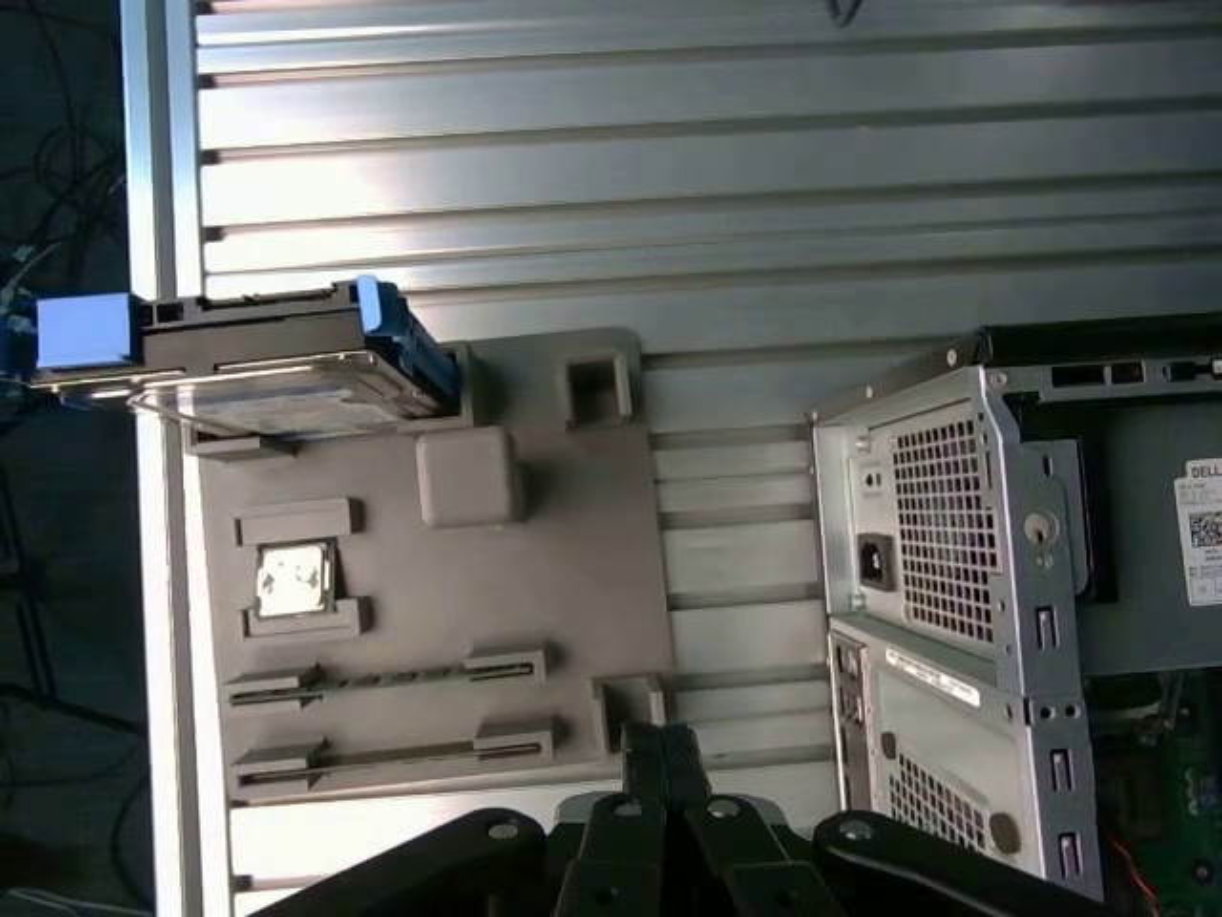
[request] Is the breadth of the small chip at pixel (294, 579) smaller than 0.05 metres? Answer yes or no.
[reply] Yes
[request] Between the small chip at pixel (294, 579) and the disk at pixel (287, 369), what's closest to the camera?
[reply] disk
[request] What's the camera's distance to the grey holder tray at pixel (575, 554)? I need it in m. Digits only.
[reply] 0.364
